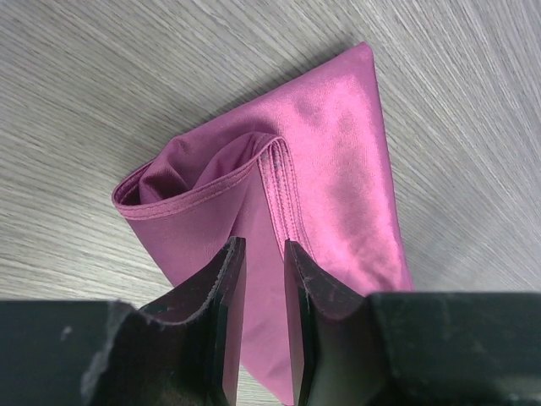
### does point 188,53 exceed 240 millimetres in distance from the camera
no

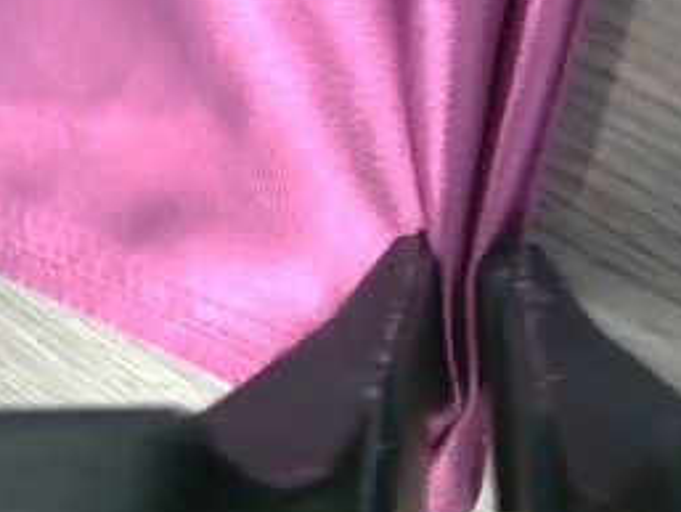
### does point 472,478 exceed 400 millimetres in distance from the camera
no

